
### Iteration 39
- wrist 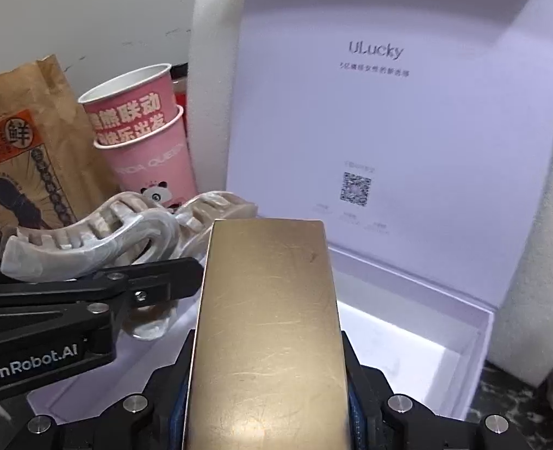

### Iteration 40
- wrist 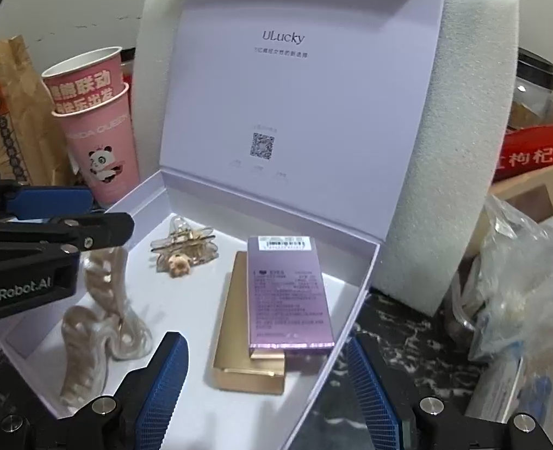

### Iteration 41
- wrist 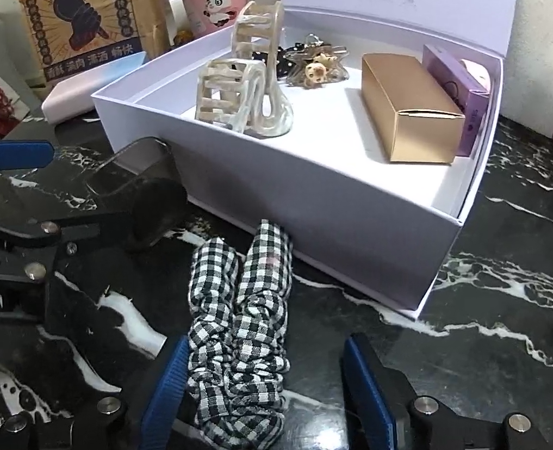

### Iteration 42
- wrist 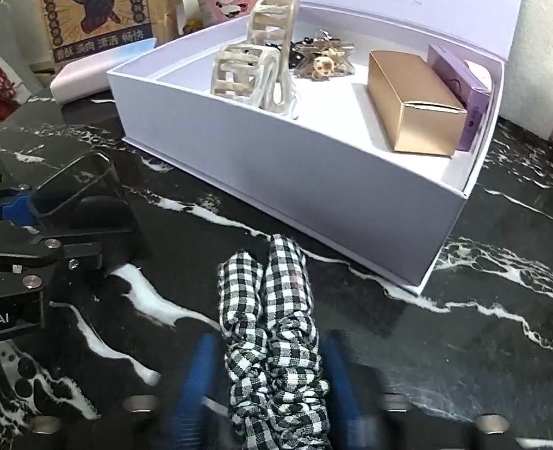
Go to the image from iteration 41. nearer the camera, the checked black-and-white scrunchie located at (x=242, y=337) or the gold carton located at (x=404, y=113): The checked black-and-white scrunchie.
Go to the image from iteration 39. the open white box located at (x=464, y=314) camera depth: 186mm.
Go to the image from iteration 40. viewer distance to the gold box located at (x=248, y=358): 193mm.
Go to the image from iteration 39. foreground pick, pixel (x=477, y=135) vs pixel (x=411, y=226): Pixel (x=477, y=135).
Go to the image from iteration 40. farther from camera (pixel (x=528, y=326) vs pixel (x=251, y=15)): Pixel (x=251, y=15).
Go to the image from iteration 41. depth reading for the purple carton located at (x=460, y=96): 178mm.
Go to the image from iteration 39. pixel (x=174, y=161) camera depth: 286mm.
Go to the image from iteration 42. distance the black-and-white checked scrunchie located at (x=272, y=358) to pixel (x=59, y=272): 88mm.
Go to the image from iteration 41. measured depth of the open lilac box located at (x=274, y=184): 136mm.
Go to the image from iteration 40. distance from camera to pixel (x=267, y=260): 230mm.
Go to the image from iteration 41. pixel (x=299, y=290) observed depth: 149mm.
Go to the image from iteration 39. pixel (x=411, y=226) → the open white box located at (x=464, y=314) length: 69mm.
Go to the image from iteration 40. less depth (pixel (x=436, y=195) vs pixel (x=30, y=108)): Pixel (x=436, y=195).
